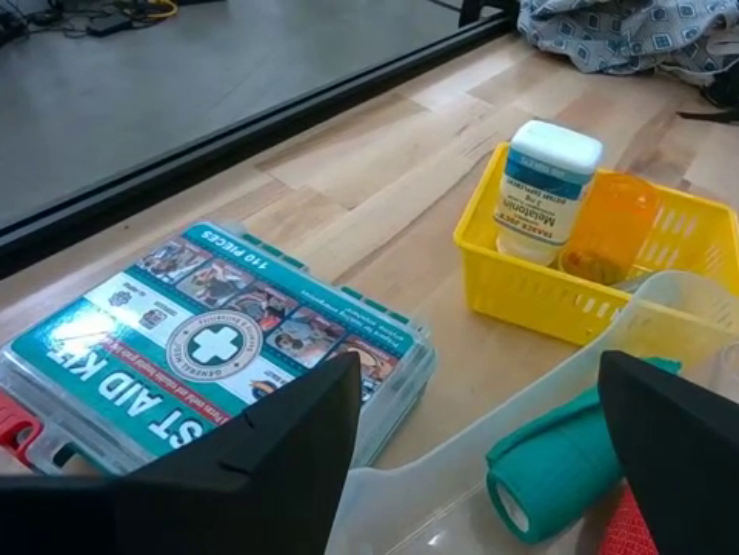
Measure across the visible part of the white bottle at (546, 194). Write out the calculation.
True size ≈ 4.4 cm
Edge pixels: (503, 180), (579, 205)
Apparent size = sqrt((579 - 503)^2 + (205 - 180)^2) = 80 px
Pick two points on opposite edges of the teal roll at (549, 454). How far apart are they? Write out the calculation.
True size ≈ 3.9 cm
Edge pixels: (531, 423), (583, 510)
Apparent size = sqrt((583 - 531)^2 + (510 - 423)^2) = 101 px
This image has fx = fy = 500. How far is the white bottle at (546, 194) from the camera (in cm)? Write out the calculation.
Depth = focal length * true size / apparent size = 500 * 4.4 / 80 = 27.5 cm
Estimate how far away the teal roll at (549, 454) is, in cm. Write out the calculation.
Depth = focal length * true size / apparent size = 500 * 3.9 / 101 = 19.3 cm
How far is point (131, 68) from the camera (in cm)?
210.2
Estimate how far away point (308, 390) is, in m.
0.083
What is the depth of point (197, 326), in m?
0.201
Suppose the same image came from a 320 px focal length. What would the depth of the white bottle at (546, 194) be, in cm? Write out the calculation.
Depth = focal length * true size / apparent size = 320 * 4.4 / 80 = 17.6 cm
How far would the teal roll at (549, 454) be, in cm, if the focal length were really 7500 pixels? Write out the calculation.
Depth = focal length * true size / apparent size = 7500 * 3.9 / 101 = 289.6 cm
